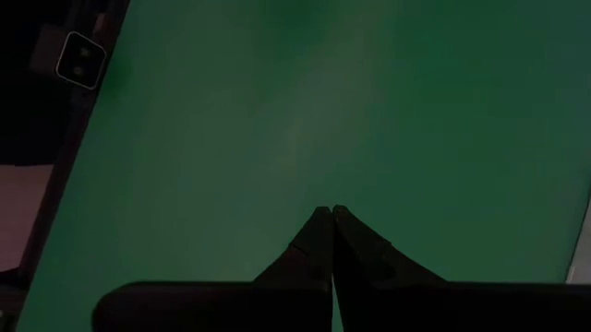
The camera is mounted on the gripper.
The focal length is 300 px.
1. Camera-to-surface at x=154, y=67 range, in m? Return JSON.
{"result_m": 0.297}
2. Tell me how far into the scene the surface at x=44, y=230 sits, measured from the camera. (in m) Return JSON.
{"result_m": 0.298}
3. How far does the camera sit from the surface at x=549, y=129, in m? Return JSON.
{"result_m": 0.280}
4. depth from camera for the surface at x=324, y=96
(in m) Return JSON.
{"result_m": 0.290}
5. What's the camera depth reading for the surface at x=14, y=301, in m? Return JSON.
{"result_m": 0.298}
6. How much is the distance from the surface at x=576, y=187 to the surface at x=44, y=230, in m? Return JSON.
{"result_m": 0.520}
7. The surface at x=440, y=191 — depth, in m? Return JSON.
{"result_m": 0.282}
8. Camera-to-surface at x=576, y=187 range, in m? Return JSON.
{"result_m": 0.277}
